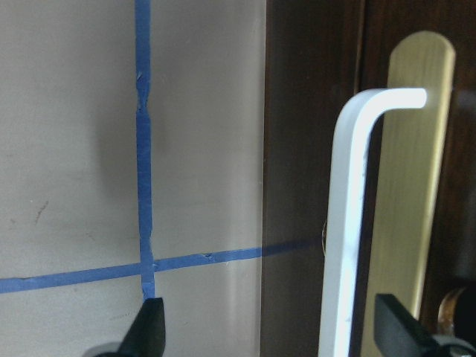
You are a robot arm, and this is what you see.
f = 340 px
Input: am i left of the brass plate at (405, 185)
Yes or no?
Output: Yes.
